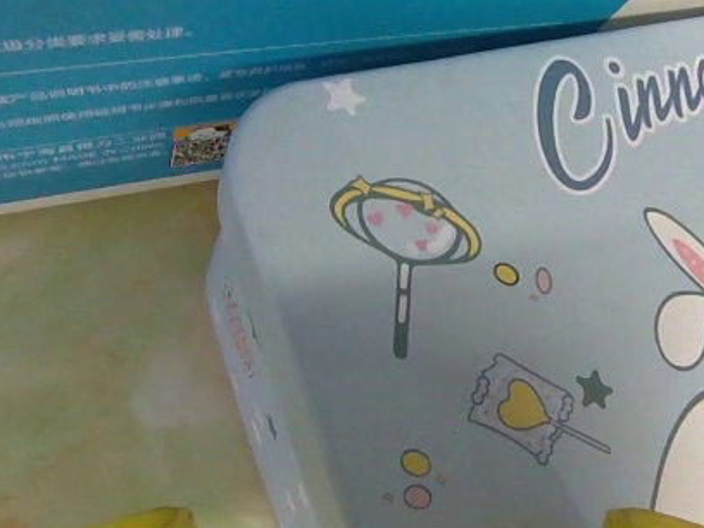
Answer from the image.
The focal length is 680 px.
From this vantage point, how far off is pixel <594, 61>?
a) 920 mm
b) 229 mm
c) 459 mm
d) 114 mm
d

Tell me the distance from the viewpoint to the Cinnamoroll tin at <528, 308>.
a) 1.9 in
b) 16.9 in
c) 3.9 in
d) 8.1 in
c

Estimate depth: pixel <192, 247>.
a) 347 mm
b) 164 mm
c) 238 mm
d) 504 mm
b

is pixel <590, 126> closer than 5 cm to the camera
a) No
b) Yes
a

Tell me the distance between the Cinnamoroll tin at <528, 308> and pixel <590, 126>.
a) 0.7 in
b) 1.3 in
b

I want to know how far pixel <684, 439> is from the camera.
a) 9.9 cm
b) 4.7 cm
a

